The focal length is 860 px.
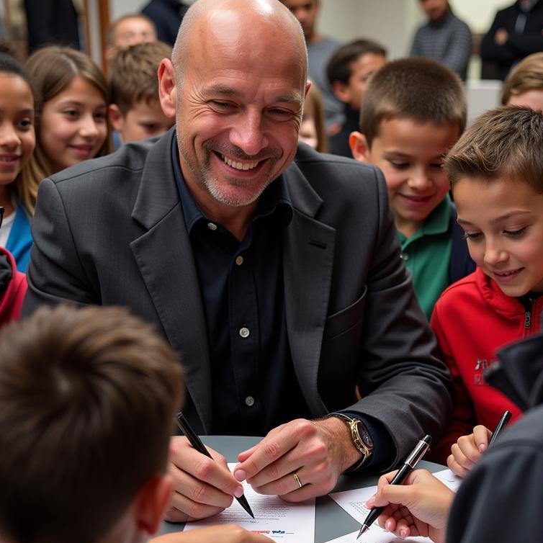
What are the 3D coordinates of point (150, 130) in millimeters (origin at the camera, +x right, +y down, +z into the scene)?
(-490, -572, 3545)

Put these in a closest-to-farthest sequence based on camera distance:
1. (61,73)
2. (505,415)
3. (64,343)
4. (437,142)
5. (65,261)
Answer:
1. (64,343)
2. (505,415)
3. (65,261)
4. (437,142)
5. (61,73)

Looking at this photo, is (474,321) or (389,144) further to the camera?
(389,144)

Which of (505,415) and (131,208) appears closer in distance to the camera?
(505,415)

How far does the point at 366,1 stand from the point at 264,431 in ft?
29.4

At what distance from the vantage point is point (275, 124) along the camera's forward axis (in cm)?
191

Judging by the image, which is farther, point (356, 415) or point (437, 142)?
point (437, 142)

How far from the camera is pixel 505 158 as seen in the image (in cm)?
197

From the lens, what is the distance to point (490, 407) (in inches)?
79.8

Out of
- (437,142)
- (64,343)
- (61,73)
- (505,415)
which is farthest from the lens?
(61,73)

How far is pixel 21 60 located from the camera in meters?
3.25

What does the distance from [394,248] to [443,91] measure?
0.87 metres

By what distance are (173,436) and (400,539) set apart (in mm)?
465

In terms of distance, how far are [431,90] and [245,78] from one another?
1.07 m

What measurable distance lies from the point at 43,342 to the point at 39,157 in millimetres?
2457

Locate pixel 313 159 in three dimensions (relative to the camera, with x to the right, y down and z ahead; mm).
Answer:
(106, -281, 2176)

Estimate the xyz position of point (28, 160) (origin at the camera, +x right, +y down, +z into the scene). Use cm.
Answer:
(-85, -39, 307)

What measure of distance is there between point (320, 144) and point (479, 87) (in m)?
2.86

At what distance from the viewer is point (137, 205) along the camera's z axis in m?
1.94

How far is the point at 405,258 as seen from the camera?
261 centimetres

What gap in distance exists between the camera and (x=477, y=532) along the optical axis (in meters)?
0.80

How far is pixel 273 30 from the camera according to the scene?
1864 mm

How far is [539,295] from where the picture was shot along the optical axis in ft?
6.71
